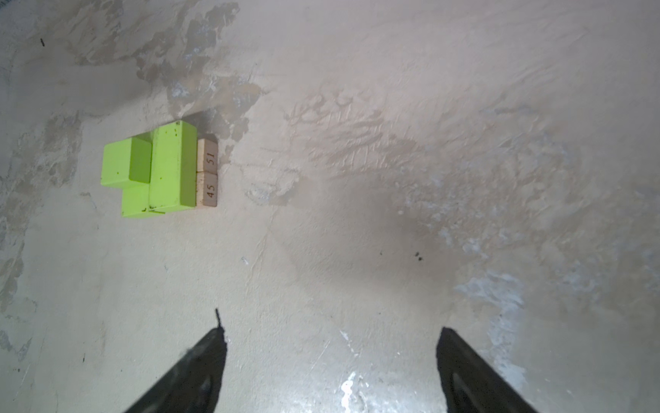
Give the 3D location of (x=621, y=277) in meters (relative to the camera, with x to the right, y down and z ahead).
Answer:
(0.139, 0.032, 0.123)

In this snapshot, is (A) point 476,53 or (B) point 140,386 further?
(B) point 140,386

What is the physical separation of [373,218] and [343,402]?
105mm

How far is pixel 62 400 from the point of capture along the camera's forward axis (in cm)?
24.1

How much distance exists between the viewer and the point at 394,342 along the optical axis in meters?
0.153

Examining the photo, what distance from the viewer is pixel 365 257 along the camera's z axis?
0.164 meters

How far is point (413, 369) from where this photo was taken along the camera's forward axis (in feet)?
0.485

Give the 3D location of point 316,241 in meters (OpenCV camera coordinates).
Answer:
(-0.009, 0.022, 0.176)

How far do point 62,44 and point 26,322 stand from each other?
30.6cm

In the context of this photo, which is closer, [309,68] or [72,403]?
[309,68]

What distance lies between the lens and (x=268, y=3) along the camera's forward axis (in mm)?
214

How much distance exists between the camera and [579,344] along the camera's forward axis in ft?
0.411

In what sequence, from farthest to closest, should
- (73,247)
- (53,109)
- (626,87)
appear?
(53,109) → (73,247) → (626,87)

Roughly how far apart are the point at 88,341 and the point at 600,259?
38.0cm

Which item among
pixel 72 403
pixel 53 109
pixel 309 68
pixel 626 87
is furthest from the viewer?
pixel 53 109

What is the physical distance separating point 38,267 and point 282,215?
0.971ft

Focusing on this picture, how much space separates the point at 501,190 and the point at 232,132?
19.5 centimetres

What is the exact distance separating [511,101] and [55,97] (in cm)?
46.8

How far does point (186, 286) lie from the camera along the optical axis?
0.684ft

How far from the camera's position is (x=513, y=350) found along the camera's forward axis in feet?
0.439

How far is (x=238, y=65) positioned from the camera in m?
0.217

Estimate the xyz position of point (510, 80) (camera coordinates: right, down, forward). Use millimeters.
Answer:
(105, -69, 148)

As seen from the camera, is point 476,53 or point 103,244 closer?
point 476,53
